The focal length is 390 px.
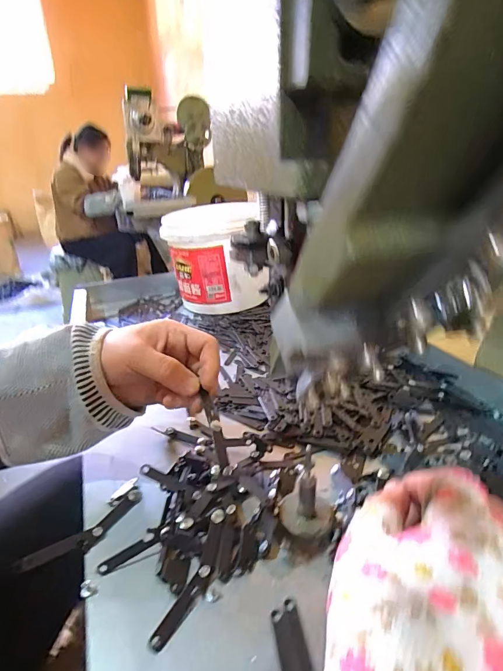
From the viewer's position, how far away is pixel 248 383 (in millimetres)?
457

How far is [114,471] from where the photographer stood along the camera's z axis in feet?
1.138

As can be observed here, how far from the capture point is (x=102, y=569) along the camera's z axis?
0.850 ft

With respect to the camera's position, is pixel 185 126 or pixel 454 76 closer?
pixel 454 76

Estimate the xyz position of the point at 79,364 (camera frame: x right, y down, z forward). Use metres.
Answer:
(-0.133, 0.022, 0.301)

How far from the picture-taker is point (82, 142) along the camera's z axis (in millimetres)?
2335

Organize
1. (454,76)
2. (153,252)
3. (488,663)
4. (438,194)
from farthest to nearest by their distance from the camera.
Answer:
(153,252)
(488,663)
(438,194)
(454,76)

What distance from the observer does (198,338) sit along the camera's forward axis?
1.064 feet

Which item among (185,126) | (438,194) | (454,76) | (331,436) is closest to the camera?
(454,76)

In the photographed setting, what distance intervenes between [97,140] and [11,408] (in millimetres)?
2475

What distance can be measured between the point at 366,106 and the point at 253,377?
0.396 metres

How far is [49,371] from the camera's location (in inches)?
12.41

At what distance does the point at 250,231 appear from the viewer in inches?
8.49

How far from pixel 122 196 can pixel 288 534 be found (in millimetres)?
2256

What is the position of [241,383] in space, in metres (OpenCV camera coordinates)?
(-0.011, 0.057, 0.460)

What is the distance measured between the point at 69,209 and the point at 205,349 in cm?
239.4

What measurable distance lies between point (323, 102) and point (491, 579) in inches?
6.75

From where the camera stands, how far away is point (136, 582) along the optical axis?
0.257 m

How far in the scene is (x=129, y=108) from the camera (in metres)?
2.219

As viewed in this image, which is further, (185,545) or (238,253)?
(185,545)

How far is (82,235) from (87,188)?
281 millimetres

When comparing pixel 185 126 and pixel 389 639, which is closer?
pixel 389 639

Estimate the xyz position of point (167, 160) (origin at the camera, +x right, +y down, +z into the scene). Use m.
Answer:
(-0.523, -1.095, 2.433)
